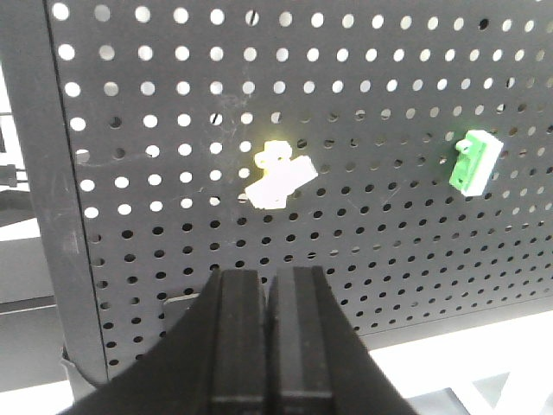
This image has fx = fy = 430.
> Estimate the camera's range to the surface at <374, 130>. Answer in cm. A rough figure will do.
That's 24 cm.
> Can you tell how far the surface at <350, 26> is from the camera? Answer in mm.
I'd estimate 211 mm.
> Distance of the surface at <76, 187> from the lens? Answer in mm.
Its depth is about 213 mm.
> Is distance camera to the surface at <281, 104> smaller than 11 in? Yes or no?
Yes.
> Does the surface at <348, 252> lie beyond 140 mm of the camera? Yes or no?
Yes.
